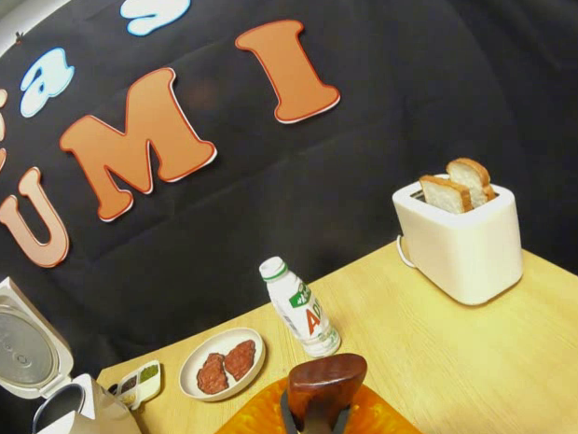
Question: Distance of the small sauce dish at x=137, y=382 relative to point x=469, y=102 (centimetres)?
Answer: approx 116.7 centimetres

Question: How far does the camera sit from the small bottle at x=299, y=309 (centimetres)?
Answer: Around 40.1 centimetres.

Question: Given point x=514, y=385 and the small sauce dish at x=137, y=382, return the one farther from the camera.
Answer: It's the small sauce dish at x=137, y=382.

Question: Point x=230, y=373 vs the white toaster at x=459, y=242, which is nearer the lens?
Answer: I'd say the white toaster at x=459, y=242.

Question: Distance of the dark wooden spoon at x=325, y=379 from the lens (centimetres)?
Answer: Maybe 9.3 centimetres.

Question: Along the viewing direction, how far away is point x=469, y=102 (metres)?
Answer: Approximately 0.632 metres.

